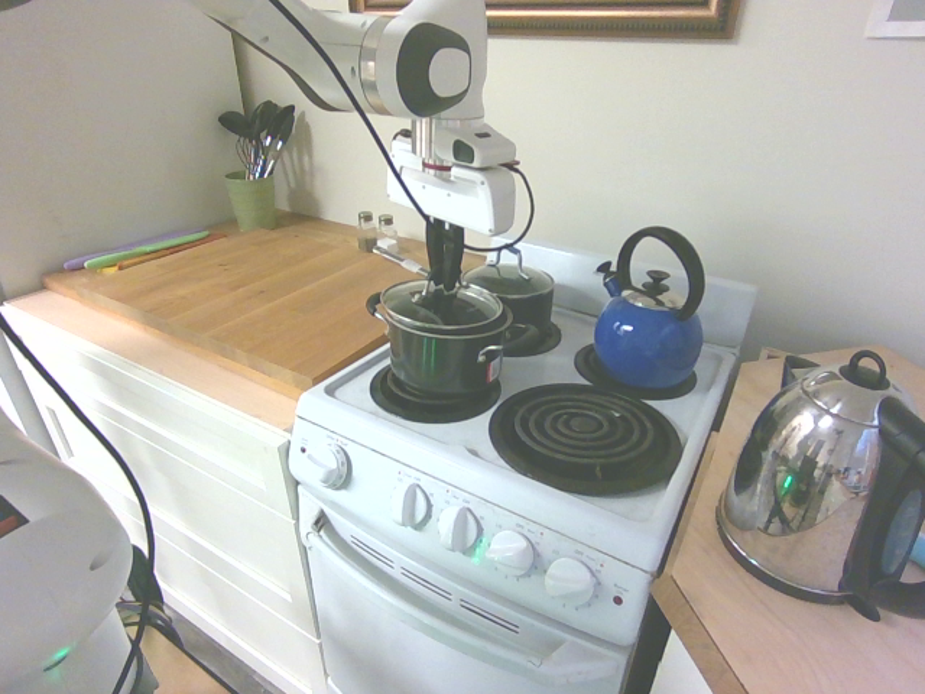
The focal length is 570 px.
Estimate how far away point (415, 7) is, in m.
0.558
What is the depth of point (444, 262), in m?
0.751
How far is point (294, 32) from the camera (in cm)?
54.7
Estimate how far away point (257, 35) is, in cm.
51.4
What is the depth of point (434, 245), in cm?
75.4
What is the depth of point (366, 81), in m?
0.557
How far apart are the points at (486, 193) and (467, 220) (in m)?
0.052
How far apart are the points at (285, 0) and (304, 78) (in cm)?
7.6
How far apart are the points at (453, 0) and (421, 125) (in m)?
0.127
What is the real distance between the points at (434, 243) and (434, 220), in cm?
3.1
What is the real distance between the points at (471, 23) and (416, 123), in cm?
11.8
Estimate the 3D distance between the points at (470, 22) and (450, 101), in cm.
9.3
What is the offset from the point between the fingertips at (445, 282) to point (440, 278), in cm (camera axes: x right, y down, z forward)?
-0.8, -0.5, -0.6
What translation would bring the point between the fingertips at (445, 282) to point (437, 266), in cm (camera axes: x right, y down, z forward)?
-1.1, -1.9, -1.6
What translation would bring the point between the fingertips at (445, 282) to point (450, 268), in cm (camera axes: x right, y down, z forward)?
0.7, -1.6, -2.7
